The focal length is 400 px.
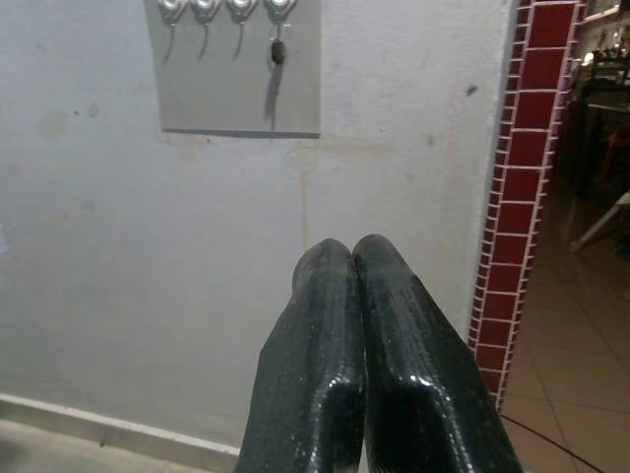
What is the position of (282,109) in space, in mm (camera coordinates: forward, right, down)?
(638, -50, -189)

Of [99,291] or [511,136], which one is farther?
[99,291]

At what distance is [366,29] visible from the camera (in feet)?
1.866

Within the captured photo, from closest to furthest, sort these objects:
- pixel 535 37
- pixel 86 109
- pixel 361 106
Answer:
1. pixel 535 37
2. pixel 361 106
3. pixel 86 109

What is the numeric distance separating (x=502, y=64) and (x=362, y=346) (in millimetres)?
587

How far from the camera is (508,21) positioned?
1.713 ft

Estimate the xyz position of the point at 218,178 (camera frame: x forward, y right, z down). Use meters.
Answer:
(0.719, -0.170, -0.090)

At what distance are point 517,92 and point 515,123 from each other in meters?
0.040

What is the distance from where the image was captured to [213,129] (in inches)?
26.97

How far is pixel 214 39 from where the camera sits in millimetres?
623

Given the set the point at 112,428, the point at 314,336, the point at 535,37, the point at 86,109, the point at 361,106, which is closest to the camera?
the point at 314,336

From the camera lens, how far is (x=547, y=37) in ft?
1.634

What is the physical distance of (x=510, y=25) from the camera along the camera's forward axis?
52.2 cm

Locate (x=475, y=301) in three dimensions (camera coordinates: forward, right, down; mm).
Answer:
(648, 262, 115)

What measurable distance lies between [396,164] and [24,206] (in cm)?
80.1

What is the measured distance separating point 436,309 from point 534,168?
0.568 metres

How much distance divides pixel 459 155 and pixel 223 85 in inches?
15.07

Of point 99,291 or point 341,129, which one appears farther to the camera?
point 99,291

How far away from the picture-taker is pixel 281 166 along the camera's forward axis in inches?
26.62

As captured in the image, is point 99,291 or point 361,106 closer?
point 361,106

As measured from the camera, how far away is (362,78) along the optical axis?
23.33 inches

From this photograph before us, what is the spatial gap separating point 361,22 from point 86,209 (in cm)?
65.2

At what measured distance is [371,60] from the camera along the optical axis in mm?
581
